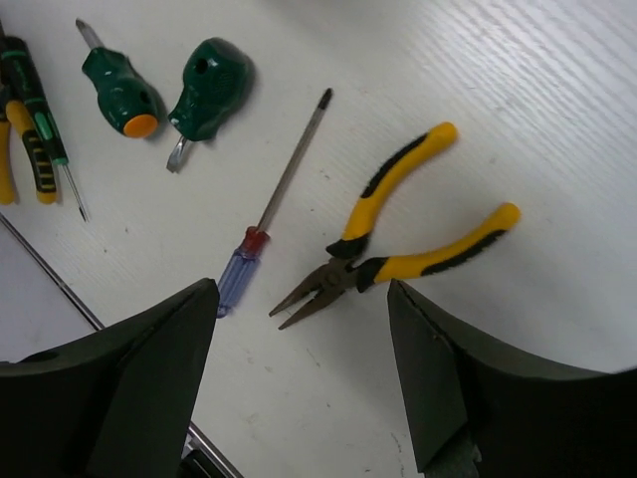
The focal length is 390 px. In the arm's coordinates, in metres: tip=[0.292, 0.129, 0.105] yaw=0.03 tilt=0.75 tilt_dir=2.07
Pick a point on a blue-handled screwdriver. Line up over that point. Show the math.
Blue-handled screwdriver: at (270, 213)
Where the gripper would land: (363, 243)
Gap right in the picture ~ -0.066 m
Gap up in the picture ~ 0.011 m
Picture right, in the arm's axes = (cos(yaw), sin(yaw)) = (cos(0.03), sin(0.03)) = (1.000, 0.030)
Picture up, in the arm's axes = (-sin(yaw), cos(yaw)) = (-0.030, 1.000)
Move = gap right * picture right + gap up * picture up = -0.066 * (1.000, 0.030) + 0.011 * (-0.030, 1.000) = (-0.066, 0.009) m
Goal = tip + move = (0.292, 0.129) + (-0.066, 0.009) = (0.226, 0.138) m
Length of the move = sqrt((-0.066)**2 + 0.009**2) = 0.067 m
Lined up to begin with (within 0.02 m)? 0.067 >= 0.02, so no
